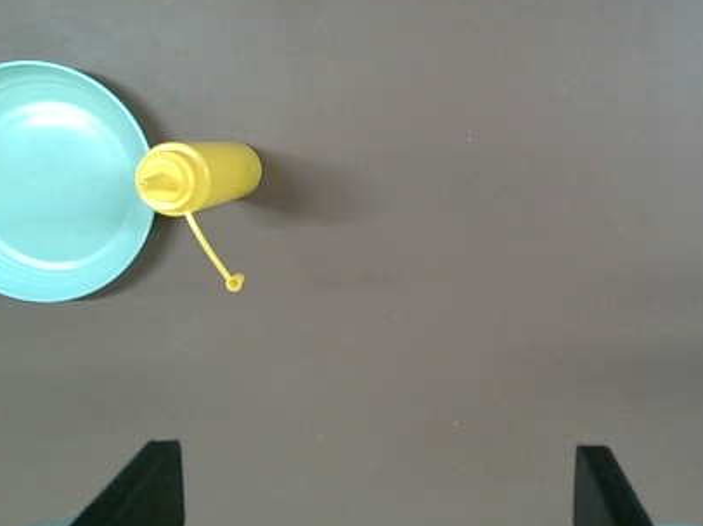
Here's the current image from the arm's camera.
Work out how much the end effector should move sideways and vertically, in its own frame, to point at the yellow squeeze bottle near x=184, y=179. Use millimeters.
Left 139 millimeters, up 53 millimeters.
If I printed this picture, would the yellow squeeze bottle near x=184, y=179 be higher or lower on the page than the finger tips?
Higher.
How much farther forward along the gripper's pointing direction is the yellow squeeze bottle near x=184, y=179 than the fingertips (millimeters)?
About 263 millimeters.
